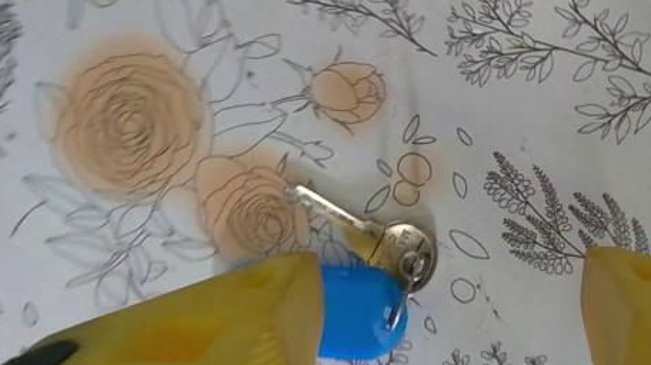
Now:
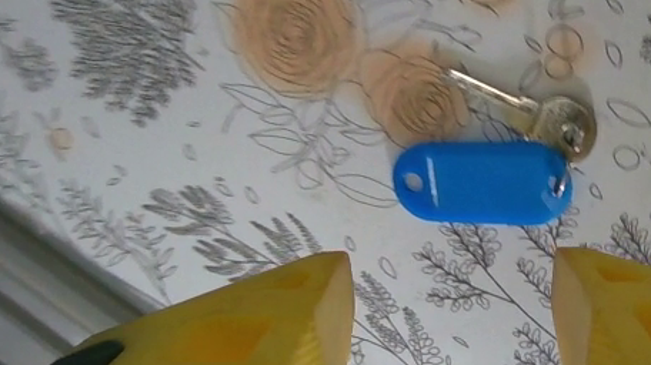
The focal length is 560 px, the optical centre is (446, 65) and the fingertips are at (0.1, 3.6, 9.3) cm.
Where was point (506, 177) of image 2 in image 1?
[340, 305]
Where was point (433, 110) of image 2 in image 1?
[272, 226]
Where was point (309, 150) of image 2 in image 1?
[118, 262]
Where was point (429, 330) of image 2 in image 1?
out of view
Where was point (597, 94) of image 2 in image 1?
[440, 223]
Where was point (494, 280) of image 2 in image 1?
out of view
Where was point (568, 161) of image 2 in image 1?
[406, 290]
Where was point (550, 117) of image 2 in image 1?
[392, 243]
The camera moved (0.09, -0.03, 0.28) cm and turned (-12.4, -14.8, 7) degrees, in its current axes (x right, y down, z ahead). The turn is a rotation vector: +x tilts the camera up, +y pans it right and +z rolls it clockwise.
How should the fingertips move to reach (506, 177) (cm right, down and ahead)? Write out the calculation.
Match in image 1: (340, 305)
Lens distortion: small
With the camera's turn undone = (340, 305) rotated by (12.4, 14.8, -7) degrees = (509, 172)
Shift in y = 172 - 177 = -5 px, too small to triangulate
Depth: about 14.0 cm
Right of the camera = (x - centre x) * depth / focal length = (506 - 446) * 14.0 / 560 = 1.5 cm
Down from the camera = (y - centre y) * depth / focal length = (177 - 65) * 14.0 / 560 = 2.8 cm
From the fingertips = (right, down, depth) - fingertips = (1.5, 2.8, 14.0) - (0.1, 3.6, 9.3) = (1.4, -0.8, 4.7) cm
Would the fingertips close on that exact spot? no
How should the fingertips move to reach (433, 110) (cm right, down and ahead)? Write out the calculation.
Match in image 1: (272, 226)
Lens distortion: small
With the camera's turn undone = (272, 226) rotated by (12.4, 14.8, -7) degrees = (438, 106)
Shift in x = 438 - 433 = 5 px, too small to triangulate
Depth: about 15.0 cm
Right of the camera = (x - centre x) * depth / focal length = (433 - 446) * 15.0 / 560 = -0.3 cm
Down from the camera = (y - centre y) * depth / focal length = (110 - 65) * 15.0 / 560 = 1.2 cm
From the fingertips = (right, down, depth) - fingertips = (-0.3, 1.2, 15.0) - (0.1, 3.6, 9.3) = (-0.4, -2.4, 5.7) cm
Would the fingertips close on that exact spot? no
